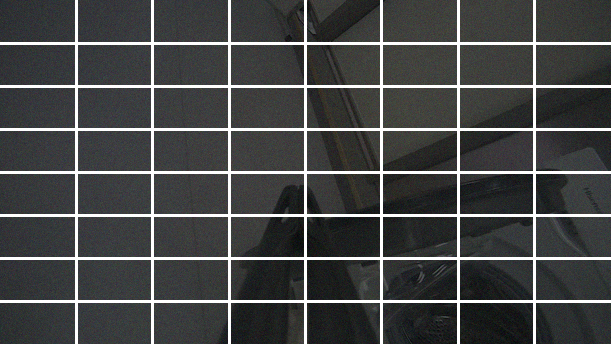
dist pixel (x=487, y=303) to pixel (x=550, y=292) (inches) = 4.5
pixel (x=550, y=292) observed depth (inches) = 16.2
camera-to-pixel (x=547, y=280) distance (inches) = 16.3
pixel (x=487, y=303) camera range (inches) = 18.7
